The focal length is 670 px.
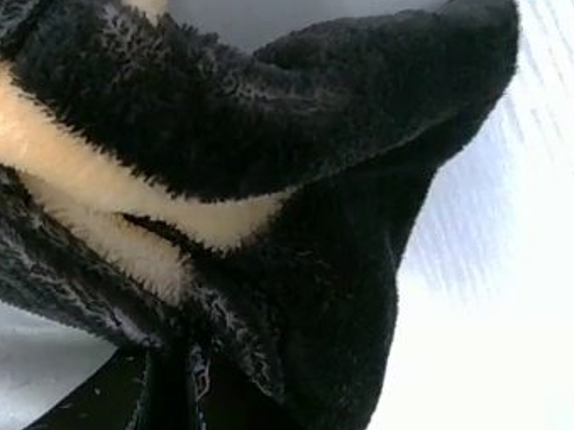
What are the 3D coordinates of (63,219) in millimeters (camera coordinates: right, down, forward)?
(-41, 1, 118)

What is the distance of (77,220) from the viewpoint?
0.388 feet

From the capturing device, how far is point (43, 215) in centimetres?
11.7

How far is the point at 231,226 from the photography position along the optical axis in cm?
12.5

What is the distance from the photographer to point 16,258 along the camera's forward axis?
116 mm

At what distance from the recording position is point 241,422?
0.082 meters

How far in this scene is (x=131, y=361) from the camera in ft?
0.340

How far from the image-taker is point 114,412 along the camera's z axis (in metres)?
0.083

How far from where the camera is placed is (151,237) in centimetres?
12.1

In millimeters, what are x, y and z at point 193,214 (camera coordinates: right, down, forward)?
(-17, 0, 120)

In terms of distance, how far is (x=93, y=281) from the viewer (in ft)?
0.386
